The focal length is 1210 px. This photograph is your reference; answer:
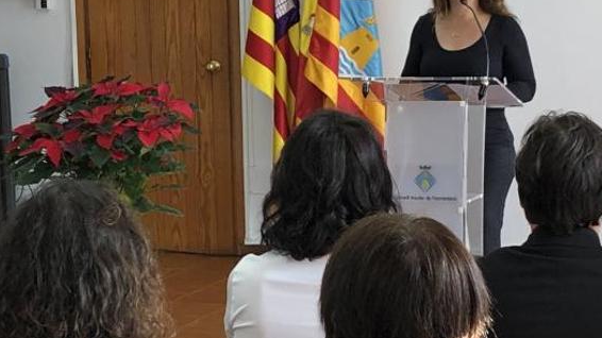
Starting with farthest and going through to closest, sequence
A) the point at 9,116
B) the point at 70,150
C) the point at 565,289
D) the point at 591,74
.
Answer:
the point at 9,116
the point at 591,74
the point at 70,150
the point at 565,289

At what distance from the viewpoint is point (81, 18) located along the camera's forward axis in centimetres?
654

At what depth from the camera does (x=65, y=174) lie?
3.31 meters

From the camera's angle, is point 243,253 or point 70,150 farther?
point 243,253

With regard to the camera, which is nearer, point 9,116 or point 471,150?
point 471,150

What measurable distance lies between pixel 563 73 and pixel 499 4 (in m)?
1.40

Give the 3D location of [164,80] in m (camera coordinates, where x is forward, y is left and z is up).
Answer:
(6.41, 0.73, 0.47)

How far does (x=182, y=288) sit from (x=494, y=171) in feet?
6.81

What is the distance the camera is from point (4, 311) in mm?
1584

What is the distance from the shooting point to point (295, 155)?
2342mm

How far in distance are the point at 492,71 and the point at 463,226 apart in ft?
2.36

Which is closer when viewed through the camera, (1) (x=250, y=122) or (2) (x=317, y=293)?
(2) (x=317, y=293)

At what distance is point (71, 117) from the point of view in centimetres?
335

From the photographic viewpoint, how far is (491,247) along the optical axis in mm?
4207

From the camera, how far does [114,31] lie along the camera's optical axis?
21.3 feet

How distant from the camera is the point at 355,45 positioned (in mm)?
5822

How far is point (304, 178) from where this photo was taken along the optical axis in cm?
232

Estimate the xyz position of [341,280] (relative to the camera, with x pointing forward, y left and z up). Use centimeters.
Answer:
(143, -5, -13)

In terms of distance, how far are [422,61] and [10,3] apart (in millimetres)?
3195

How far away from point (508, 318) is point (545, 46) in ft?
12.1

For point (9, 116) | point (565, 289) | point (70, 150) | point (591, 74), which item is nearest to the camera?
point (565, 289)

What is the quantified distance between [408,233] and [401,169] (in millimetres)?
2371

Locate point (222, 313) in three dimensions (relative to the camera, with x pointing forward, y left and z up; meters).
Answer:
(5.26, 0.34, -0.62)
